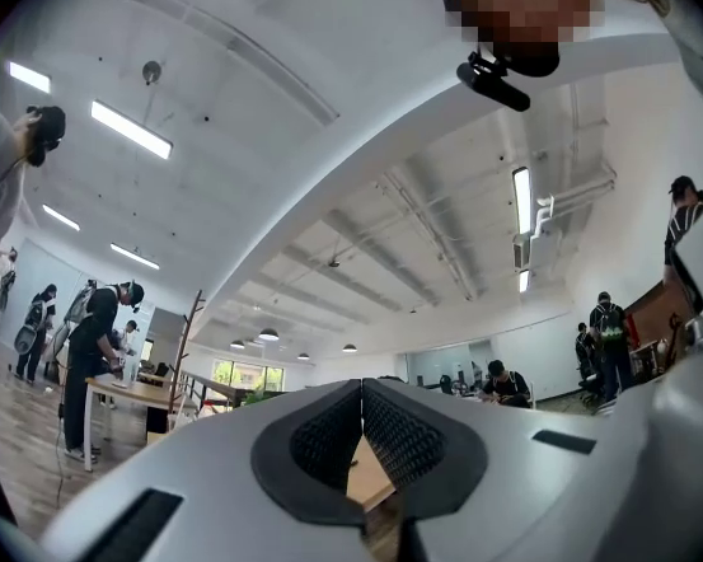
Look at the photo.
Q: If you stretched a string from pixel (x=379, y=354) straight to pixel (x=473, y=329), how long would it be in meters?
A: 3.46 m
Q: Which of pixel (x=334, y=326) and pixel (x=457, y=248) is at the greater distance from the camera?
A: pixel (x=334, y=326)
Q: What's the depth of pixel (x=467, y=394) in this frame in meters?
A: 3.00 m
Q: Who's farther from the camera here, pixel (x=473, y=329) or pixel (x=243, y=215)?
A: pixel (x=473, y=329)
